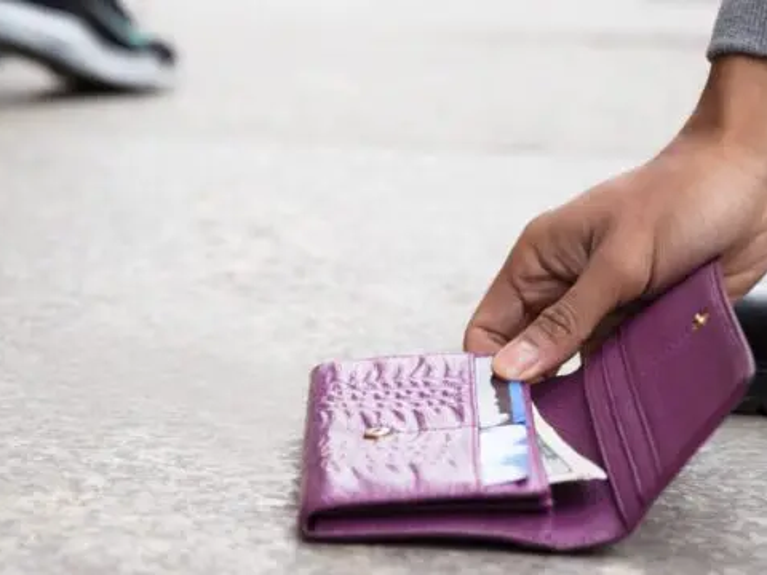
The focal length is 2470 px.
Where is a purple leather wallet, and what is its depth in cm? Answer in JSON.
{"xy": [596, 411], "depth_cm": 95.9}
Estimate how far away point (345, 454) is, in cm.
93.4
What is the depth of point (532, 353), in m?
0.979
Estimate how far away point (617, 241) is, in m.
0.963
